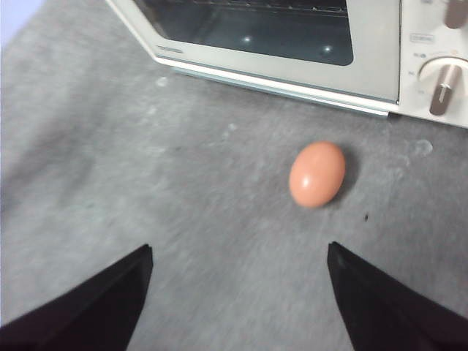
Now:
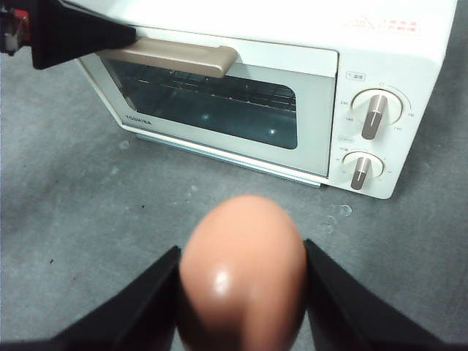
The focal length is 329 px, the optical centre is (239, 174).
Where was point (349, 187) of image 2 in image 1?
[428, 114]
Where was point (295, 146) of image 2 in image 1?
[351, 60]
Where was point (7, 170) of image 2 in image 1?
[57, 114]
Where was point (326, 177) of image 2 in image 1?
[396, 102]
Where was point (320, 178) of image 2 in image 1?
[388, 104]
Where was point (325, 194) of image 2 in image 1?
[395, 128]
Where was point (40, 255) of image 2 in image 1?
[81, 200]
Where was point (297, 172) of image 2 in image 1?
[357, 98]
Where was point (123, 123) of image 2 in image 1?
[156, 55]
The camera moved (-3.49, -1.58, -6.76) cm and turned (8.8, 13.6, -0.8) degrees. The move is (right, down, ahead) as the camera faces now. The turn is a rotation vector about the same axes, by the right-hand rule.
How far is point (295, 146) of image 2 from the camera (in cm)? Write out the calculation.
Match in image 1: (351, 60)
Lens distortion: small
Without the rotation = (351, 60) rotated by (-8.8, -13.6, 0.8) degrees = (267, 119)
Disparity in x = 267 - 295 = -28 px
Pixels from centre = 267 - 239 = 28 px
Depth = (focal length * move right - pixels from centre * move ahead) / disparity = (329 * (-3.49) - 28 * (-6.76)) / (-28) = (-1148.21 - (-189.28)) / (-28) = -958.93 / (-28) = 34.2 cm
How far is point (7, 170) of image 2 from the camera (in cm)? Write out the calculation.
Match in image 1: (57, 114)
Lens distortion: small
Without the rotation = (57, 114) rotated by (-8.8, -13.6, 0.8) degrees = (-57, 156)
Disparity in x = -57 - 7 = -64 px
Pixels from centre = -57 - 239 = -296 px
Depth = (focal length * move right - pixels from centre * move ahead) / disparity = (329 * (-3.49) - (-296) * (-6.76)) / (-64) = (-1148.21 - 2000.96) / (-64) = -3149.17 / (-64) = 49.2 cm
